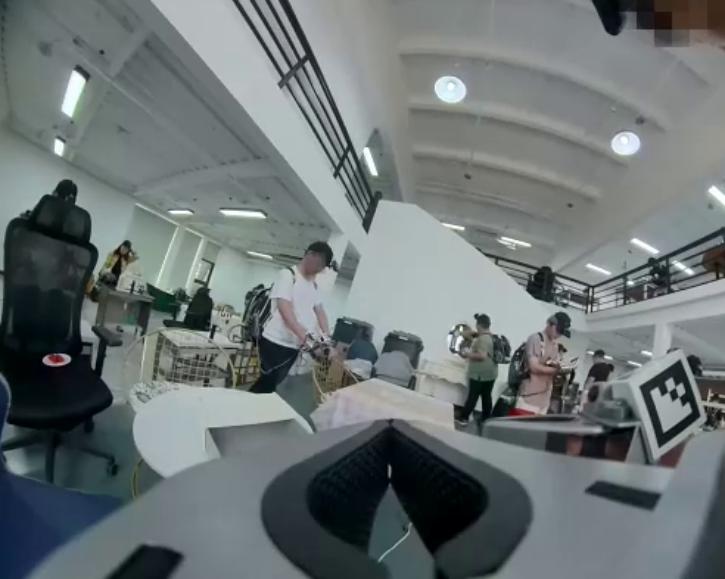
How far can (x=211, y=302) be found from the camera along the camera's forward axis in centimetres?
356.2

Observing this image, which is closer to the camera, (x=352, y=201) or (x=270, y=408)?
(x=270, y=408)

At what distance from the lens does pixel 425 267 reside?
4.128m

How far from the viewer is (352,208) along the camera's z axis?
13.037ft

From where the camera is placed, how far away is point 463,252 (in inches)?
157.20

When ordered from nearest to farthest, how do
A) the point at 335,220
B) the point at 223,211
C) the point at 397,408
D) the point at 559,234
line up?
the point at 397,408 < the point at 335,220 < the point at 223,211 < the point at 559,234

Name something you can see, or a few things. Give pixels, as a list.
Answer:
- table (190, 425)

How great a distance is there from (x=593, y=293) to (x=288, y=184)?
300.65 inches

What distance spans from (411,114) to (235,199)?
4.619 m

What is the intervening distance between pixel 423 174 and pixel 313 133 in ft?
16.682

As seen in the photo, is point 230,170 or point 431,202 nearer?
point 230,170

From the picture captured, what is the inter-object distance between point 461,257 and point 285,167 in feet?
10.853

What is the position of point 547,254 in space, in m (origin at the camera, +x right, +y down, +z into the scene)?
(7.455, -1.625, 7.286)

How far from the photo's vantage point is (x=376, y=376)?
226.0 cm

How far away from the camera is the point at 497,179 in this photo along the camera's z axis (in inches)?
217.77

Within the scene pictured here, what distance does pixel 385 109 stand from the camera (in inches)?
151.13

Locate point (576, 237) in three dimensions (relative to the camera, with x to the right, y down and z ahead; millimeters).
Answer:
(6997, -1918, 5399)

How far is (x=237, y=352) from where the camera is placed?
6.997 feet
